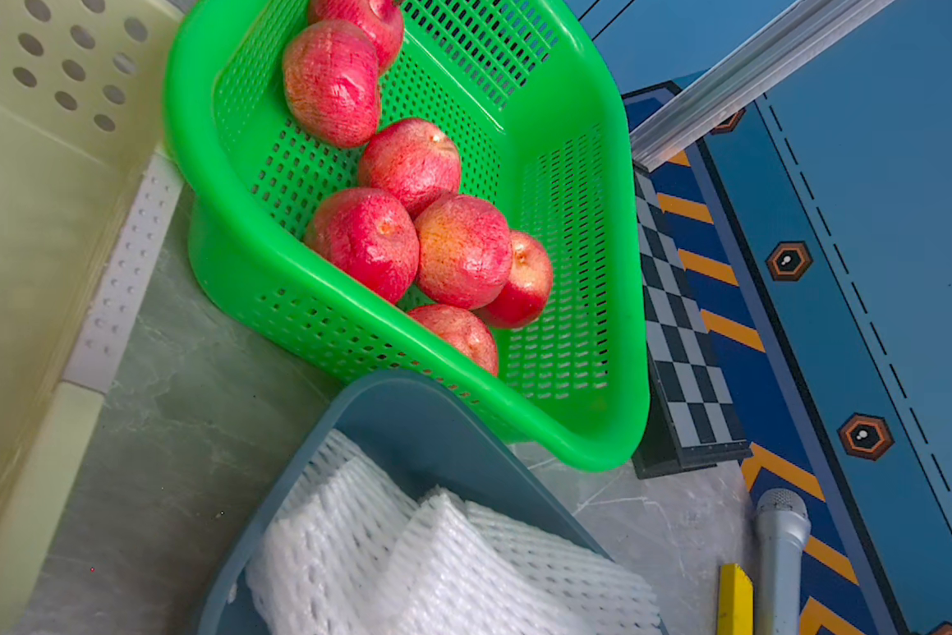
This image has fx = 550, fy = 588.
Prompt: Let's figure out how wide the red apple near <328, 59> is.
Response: 2.1 inches

